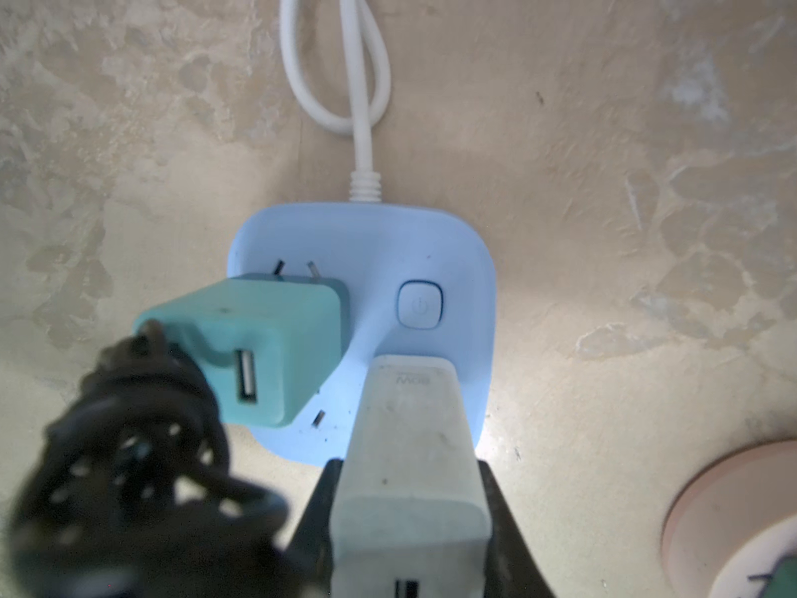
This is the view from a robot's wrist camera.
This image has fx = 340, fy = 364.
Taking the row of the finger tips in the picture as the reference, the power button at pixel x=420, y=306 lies above it.
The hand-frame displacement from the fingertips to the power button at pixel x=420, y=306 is 0.3 inches right, 1.2 inches up and 1.7 inches forward.
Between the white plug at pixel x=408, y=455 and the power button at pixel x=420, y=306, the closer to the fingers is the white plug.
